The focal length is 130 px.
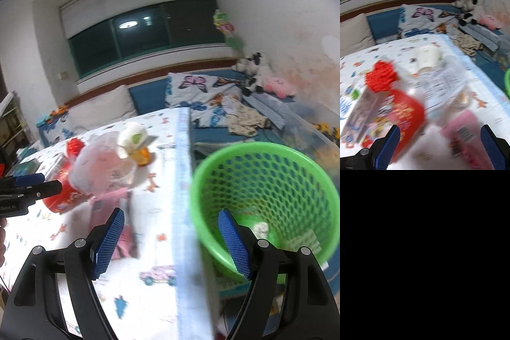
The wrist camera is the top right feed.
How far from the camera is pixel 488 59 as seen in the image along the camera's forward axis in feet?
3.071

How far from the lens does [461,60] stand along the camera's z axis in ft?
1.250

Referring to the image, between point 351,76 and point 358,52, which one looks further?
point 358,52

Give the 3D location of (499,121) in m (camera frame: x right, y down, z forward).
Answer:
(0.152, 0.074, 0.218)

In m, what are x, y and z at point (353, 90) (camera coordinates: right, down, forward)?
(-0.137, 0.008, 0.211)

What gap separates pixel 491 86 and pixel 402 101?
0.235 meters

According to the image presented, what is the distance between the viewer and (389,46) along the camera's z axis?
0.479 m

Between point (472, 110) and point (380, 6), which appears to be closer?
point (472, 110)

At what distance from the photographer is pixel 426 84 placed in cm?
19.8

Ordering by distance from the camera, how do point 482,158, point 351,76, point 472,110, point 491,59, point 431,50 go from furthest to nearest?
point 491,59, point 351,76, point 431,50, point 472,110, point 482,158

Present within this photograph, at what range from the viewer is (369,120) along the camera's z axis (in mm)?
233

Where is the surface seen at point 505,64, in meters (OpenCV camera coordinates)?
(0.574, -0.157, 0.760)

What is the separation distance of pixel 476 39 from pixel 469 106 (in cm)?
98.8

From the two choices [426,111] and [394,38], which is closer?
[426,111]

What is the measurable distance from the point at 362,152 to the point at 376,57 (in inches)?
15.83

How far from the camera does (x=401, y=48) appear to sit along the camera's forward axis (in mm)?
457

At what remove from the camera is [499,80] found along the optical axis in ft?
2.450

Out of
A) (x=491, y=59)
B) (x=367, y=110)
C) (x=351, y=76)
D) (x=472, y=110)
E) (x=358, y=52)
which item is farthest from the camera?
(x=491, y=59)

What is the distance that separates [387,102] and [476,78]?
0.239 meters

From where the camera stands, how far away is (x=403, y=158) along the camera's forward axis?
18.2cm

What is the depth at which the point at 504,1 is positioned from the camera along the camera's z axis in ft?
2.594

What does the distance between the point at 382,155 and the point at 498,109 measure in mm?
254

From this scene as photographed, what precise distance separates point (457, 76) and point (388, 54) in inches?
13.07
